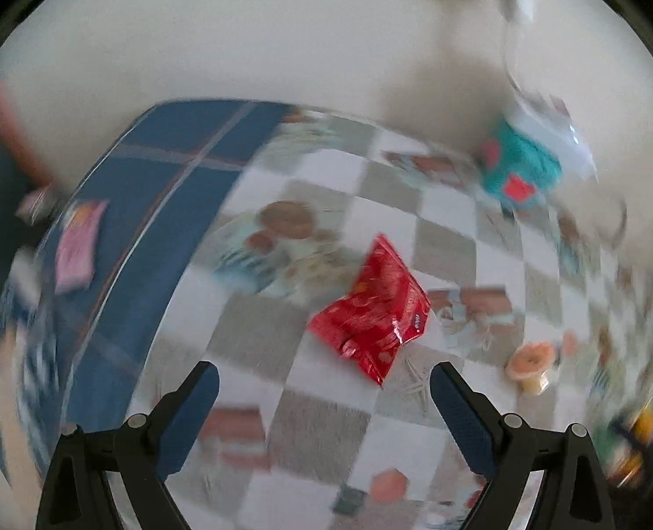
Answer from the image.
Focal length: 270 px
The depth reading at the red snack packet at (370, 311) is 16.6 cm.
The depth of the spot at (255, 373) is 17.7 cm.
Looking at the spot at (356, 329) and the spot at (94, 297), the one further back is the spot at (94, 297).
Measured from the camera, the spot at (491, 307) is 21.2 cm away.
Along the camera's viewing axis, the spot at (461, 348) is 19.5 cm out.
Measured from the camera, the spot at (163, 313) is 19.2 cm away.
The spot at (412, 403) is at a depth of 17.3 cm.
